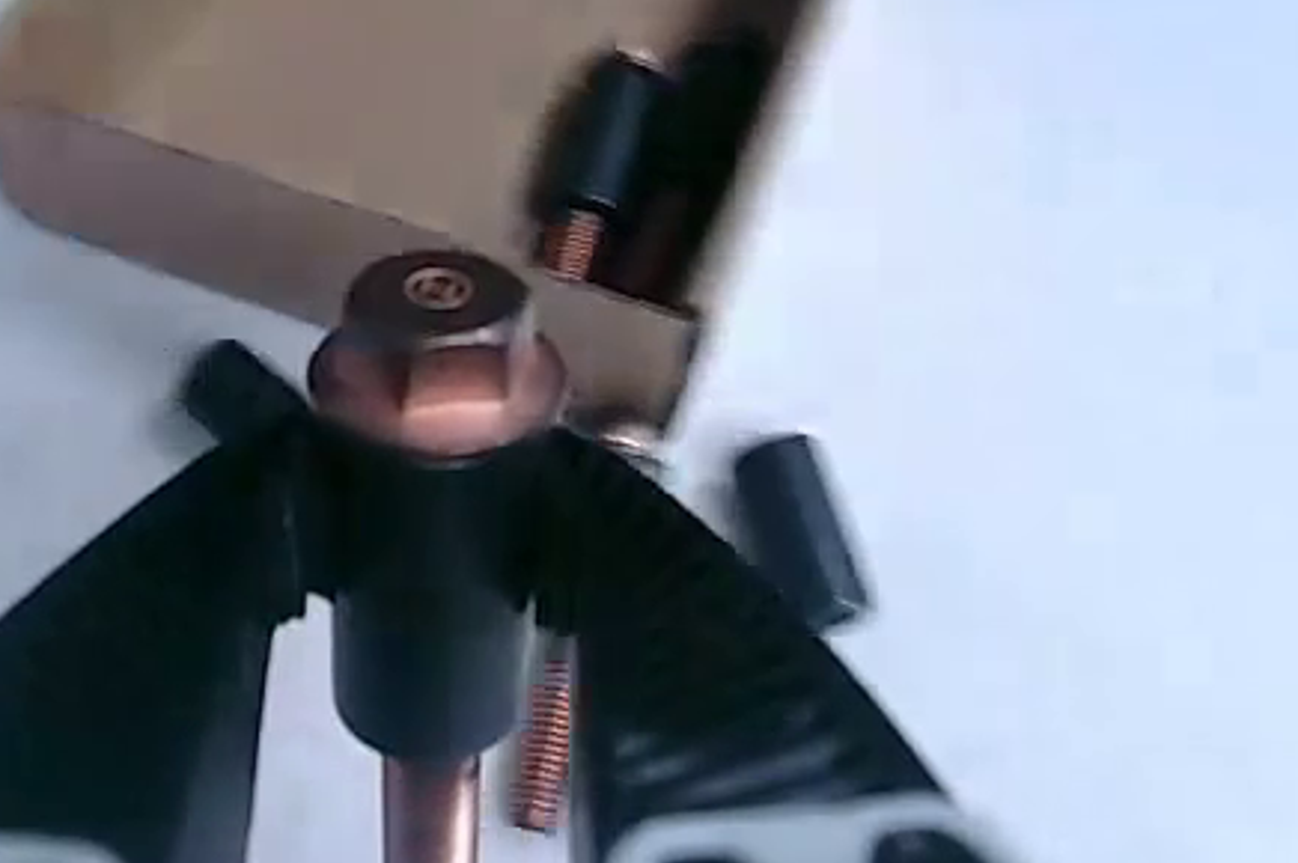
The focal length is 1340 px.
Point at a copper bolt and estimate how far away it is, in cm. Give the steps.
Pixel: (433, 799)
Edges: (385, 843), (477, 843)
Apparent span = 477 − 385 = 92 px
Physical span ≈ 1.0 cm
Distance = focal length × physical span / apparent span = 1340 × 1.0 / 92 = 14.6 cm
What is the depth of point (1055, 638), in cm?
24.9
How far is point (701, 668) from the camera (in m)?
0.097
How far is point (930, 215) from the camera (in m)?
0.299
